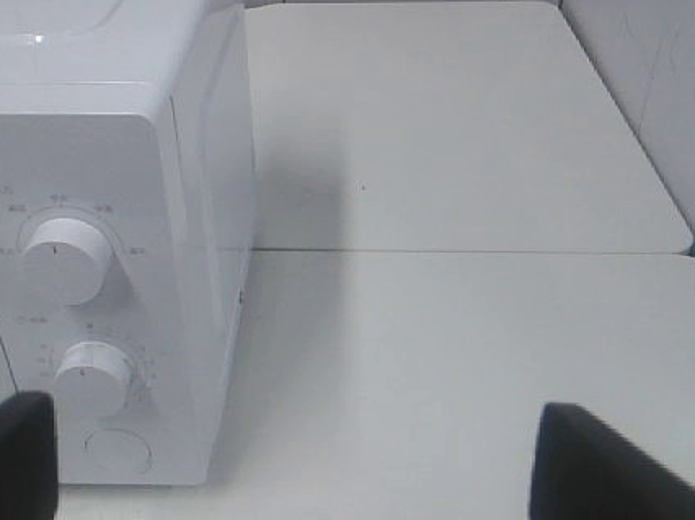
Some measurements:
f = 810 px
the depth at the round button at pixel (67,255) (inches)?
14.1 inches from the camera.
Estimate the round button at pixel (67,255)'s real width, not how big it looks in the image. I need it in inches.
My estimate is 1.4 inches.
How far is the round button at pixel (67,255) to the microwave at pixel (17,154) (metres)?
Approximately 0.048 metres.
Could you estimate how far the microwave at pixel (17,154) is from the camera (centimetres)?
34.5 centimetres or so.
